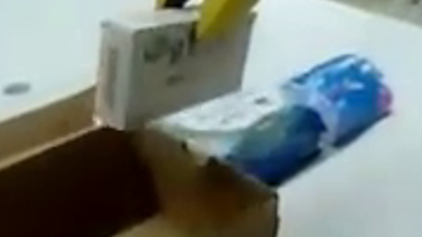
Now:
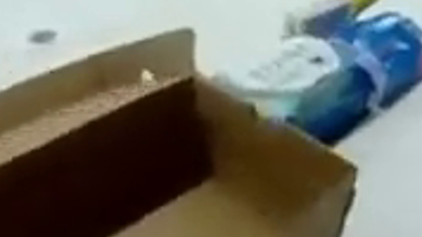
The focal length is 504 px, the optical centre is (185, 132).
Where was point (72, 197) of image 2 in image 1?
[20, 225]
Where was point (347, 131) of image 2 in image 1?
[295, 171]
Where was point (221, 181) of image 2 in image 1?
[164, 216]
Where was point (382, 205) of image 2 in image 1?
out of view
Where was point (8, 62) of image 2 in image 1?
out of view
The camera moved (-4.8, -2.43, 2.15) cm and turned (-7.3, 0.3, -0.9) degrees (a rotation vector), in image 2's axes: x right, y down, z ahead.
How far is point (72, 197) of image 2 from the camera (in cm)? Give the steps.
Same point in image 1: (20, 225)
Lens distortion: too large to triangulate
Depth by eye ≈ 34.9 cm
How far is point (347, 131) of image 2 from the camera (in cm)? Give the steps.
Same point in image 1: (295, 171)
Lens distortion: too large to triangulate
Depth by eye ≈ 47.8 cm
